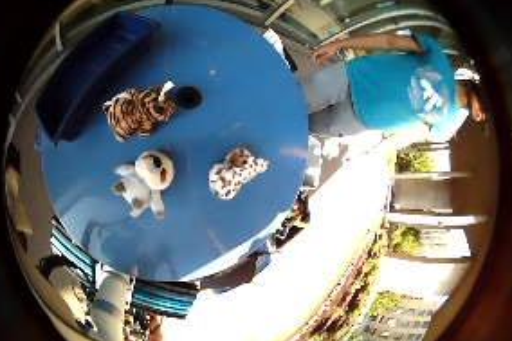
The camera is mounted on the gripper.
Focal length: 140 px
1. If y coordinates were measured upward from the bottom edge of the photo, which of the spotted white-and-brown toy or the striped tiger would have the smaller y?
The spotted white-and-brown toy.
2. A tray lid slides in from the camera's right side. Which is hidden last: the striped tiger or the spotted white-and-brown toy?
The striped tiger.
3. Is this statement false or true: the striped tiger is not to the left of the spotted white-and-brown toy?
False.
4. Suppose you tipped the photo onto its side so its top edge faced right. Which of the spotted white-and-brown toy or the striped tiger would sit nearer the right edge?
The striped tiger.
